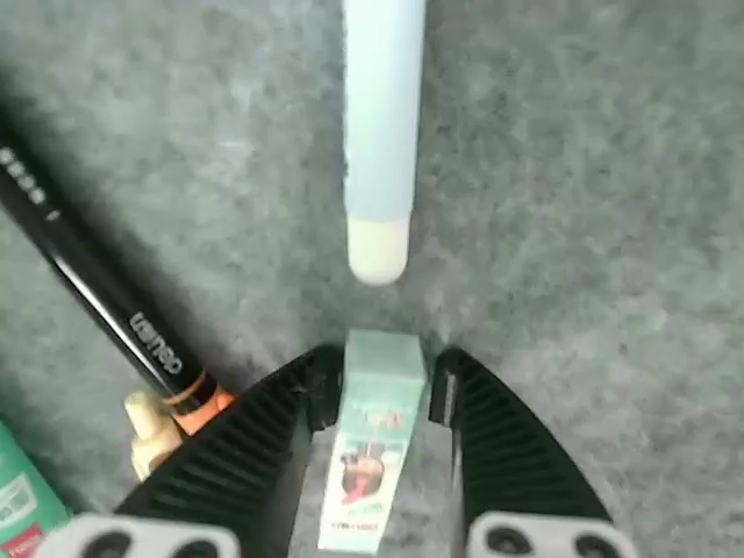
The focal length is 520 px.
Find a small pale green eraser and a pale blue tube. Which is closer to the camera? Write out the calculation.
Small pale green eraser: pixel (373, 448), depth ≈ 11.2 cm
Pale blue tube: pixel (380, 140), depth ≈ 8.5 cm
Compare the depths: 8.5 < 11.2
Closer to the camera: pale blue tube
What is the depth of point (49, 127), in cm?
9.3
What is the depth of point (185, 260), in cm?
10.7
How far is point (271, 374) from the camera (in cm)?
11.0
